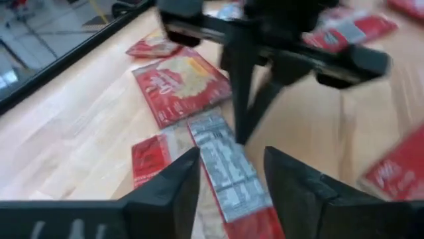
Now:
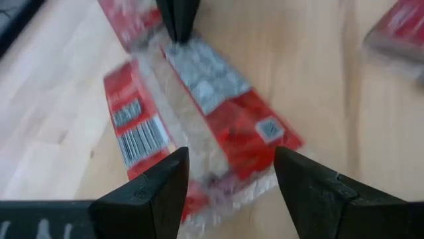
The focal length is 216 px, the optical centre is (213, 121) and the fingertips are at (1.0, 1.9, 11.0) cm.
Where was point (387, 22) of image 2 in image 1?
[375, 172]
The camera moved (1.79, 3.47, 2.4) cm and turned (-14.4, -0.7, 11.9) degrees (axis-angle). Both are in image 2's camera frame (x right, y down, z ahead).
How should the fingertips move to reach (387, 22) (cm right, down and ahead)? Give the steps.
Match in image 1: (375, 172)
Lens distortion: small
Without the rotation = (375, 172) rotated by (14.4, 0.7, -11.9) degrees = (379, 83)
Parallax in y = 83 - 22 = 61 px
Pixels from centre = 83 - 121 = -38 px
Depth = (focal length * move down - pixels from centre * move ahead) / parallax = (216 * 3.47 - (-38) * 2.4) / 61 = (749.52 - (-91.2)) / 61 = 840.72 / 61 = 13.8 cm
Right of the camera ~ 11.3 cm
Down from the camera ~ -6.4 cm
Offset = (right, down, depth) - fingertips = (11.3, -6.4, 13.8) - (1.0, 1.9, 11.0) = (10.3, -8.3, 2.8) cm
Between the fingers? no
